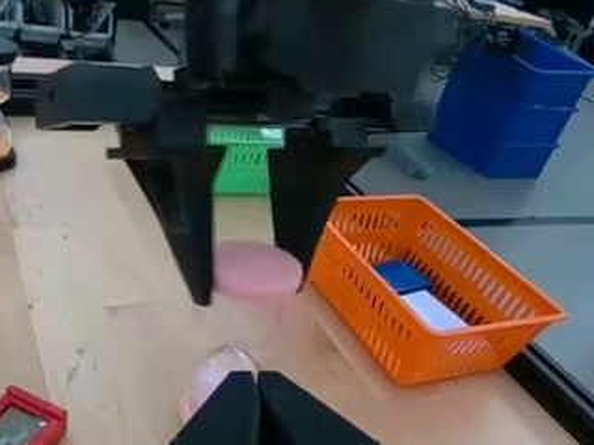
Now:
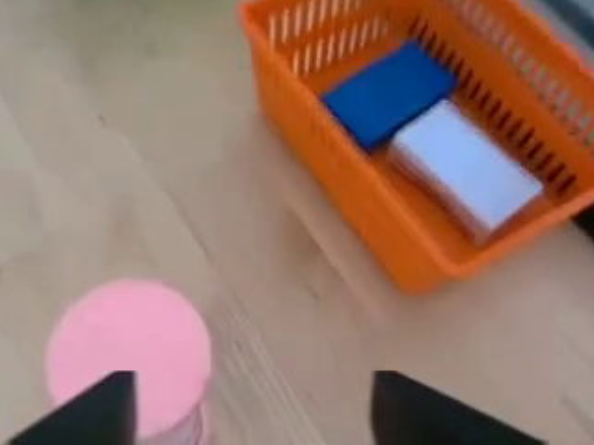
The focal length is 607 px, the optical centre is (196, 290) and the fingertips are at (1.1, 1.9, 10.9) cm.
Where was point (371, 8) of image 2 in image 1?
[386, 235]
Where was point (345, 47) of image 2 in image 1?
[368, 255]
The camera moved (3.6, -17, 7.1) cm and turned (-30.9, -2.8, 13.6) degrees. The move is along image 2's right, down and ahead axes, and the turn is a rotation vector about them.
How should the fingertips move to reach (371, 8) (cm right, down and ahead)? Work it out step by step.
Match in image 1: (386, 235)
Lens distortion: small
Corrected for the turn = (386, 235) rotated by (30.9, 2.8, -13.6) degrees = (404, -221)
Parallax in y = -221 − 8 = -229 px
Pixels from centre = -221 − 290 = -511 px
Depth = (focal length × move down − pixels from centre × move ahead) / parallax = (607 × (-17) − (-511) × 7.1) / (-229) = (-10319 − (-3628.1)) / (-229) = -6690.9 / (-229) = 29.2 cm
Right of the camera = (x − centre x) × depth / focal length = (371 − 196) × 29.2 / 607 = 8.4 cm
Down from the camera = (y − centre y) × depth / focal length = (8 − 290) × 29.2 / 607 = -13.6 cm
From the fingertips = (right, down, depth) − fingertips = (8.4, -13.6, 29.2) − (1.1, 1.9, 10.9) = (7.3, -15.5, 18.3) cm
Between the fingers? no
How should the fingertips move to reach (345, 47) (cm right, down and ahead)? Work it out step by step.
Match in image 1: (368, 255)
Lens distortion: small
Corrected for the turn = (368, 255) rotated by (30.9, 2.8, -13.6) degrees = (383, -183)
Parallax in y = -183 − 47 = -230 px
Pixels from centre = -183 − 290 = -473 px
Depth = (focal length × move down − pixels from centre × move ahead) / parallax = (607 × (-17) − (-473) × 7.1) / (-230) = (-10319 − (-3358.3)) / (-230) = -6960.7 / (-230) = 30.3 cm
Right of the camera = (x − centre x) × depth / focal length = (345 − 196) × 30.3 / 607 = 7.4 cm
Down from the camera = (y − centre y) × depth / focal length = (47 − 290) × 30.3 / 607 = -12.1 cm
From the fingertips = (right, down, depth) − fingertips = (7.4, -12.1, 30.3) − (1.1, 1.9, 10.9) = (6.3, -14.0, 19.4) cm
Between the fingers? no
